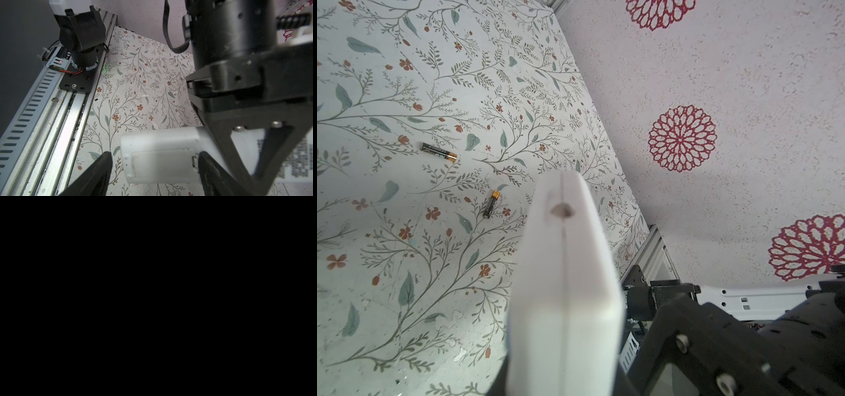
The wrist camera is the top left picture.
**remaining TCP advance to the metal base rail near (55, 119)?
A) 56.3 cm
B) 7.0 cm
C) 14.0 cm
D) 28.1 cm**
C

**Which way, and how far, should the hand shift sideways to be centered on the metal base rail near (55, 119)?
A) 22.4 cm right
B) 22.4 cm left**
B

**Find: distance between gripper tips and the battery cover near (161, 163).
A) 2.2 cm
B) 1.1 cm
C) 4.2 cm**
B

